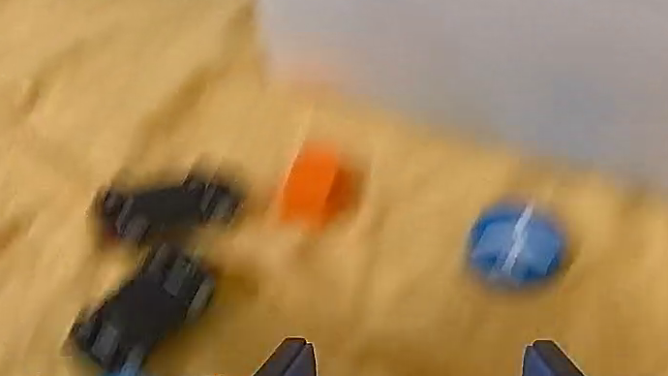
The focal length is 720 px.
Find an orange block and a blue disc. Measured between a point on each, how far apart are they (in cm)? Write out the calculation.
Orange block: at (318, 189), depth ≈ 28.9 cm
Blue disc: at (512, 246), depth ≈ 27.5 cm
Difference in the image plane ≈ 7.9 cm
Depth difference = 28.9 - 27.5 = 1.4 cm
Straight-line distance = √(difference in the image plane² + depth difference²) = √(7.9² + 1.4²) = 8.0 cm
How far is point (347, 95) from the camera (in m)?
0.335
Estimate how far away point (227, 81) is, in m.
0.352
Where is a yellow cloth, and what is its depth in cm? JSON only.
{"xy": [71, 76], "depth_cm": 35.3}
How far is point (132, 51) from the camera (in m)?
0.366
